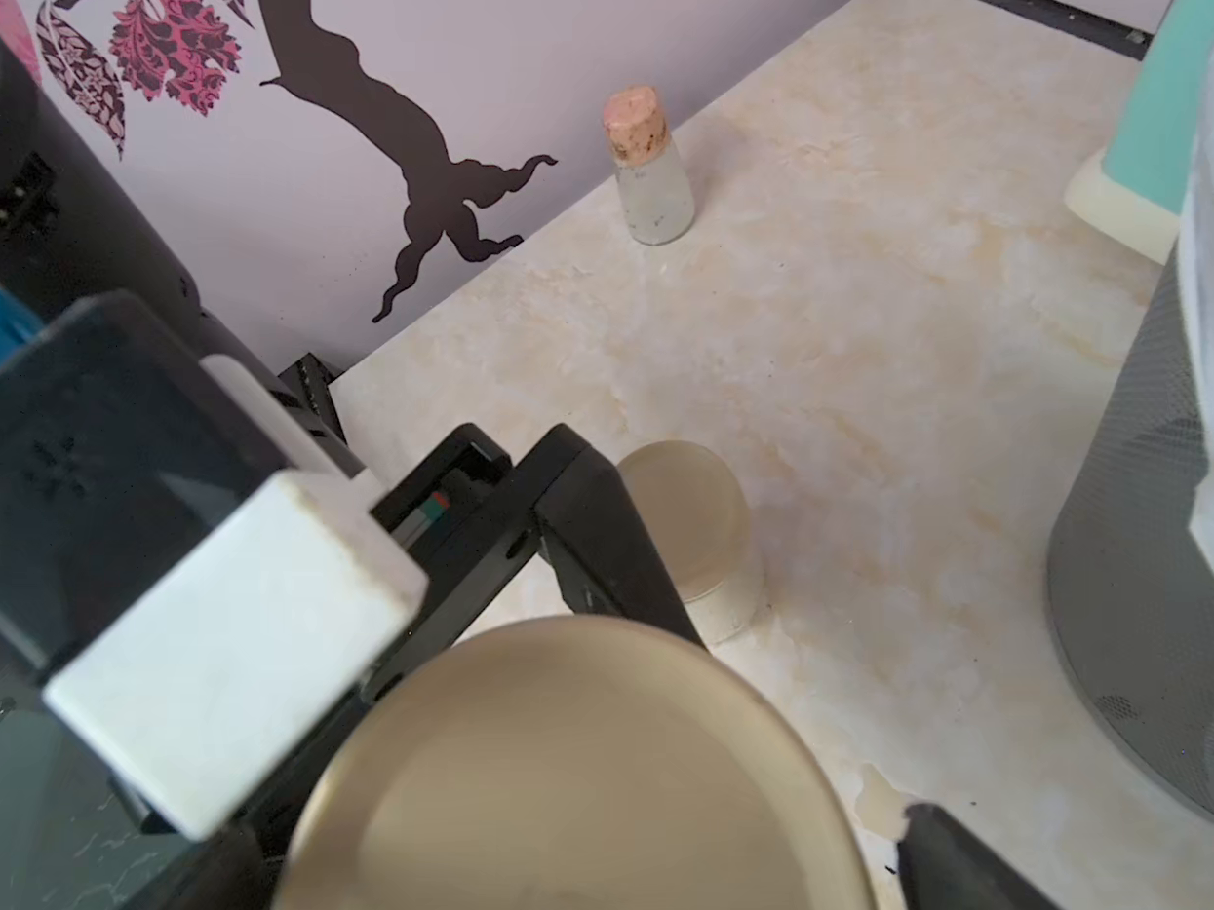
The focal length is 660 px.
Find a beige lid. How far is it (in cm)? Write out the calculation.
Position in the image: (574, 888)
Edge pixels: (291, 851), (857, 851)
Span in pixels = 857 − 291 = 566 px
True span ≈ 7.7 cm
Depth = focal length × true span / span in pixels = 660 × 7.7 / 566 = 9.0 cm
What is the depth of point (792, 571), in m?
0.43
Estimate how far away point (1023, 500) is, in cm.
39.9
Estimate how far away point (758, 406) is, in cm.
49.3
